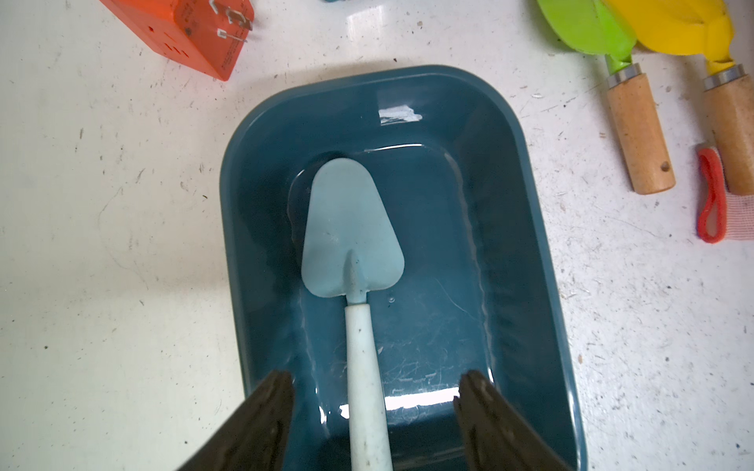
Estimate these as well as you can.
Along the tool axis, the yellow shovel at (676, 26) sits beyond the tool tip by 18.0 cm.
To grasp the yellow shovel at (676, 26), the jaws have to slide right.
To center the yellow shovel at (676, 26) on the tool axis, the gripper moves 22.7 cm right and 13.0 cm up.
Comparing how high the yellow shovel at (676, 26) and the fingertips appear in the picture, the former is higher.
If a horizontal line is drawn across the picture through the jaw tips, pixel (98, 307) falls above it.
